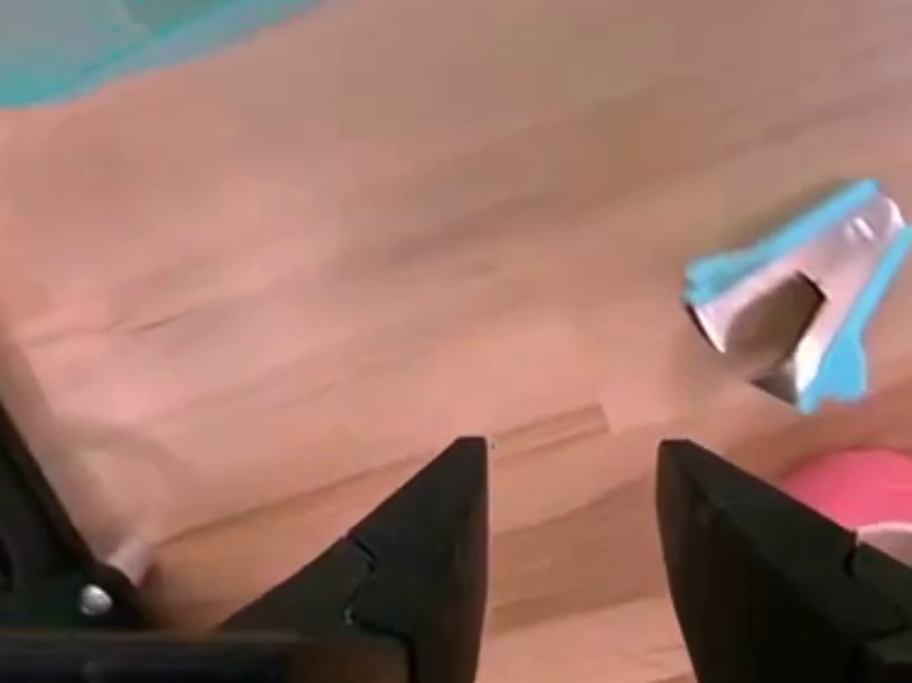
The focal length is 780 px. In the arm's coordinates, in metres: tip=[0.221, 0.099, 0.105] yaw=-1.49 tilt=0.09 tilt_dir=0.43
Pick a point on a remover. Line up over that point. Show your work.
Remover: at (819, 327)
Spot straight below the gripper: (549, 317)
Error right in the picture ≈ 0.065 m
Error up in the picture ≈ 0.003 m
Picture right, in the arm's axes = (cos(yaw), sin(yaw)) = (cos(-1.49), sin(-1.49)) = (0.081, -0.997)
Picture up, in the arm's axes = (-sin(yaw), cos(yaw)) = (0.997, 0.081)
Move = error right × picture right + error up × picture up = 0.065 × (0.081, -0.997) + 0.003 × (0.997, 0.081) = (0.008, -0.065) m
Goal = tip + move = (0.221, 0.099) + (0.008, -0.065) = (0.229, 0.034) m
Length of the move = √(0.008² + (-0.065)²) = 0.065 m
Lined up already (within 0.02 m)? 0.065 ≥ 0.02, so no
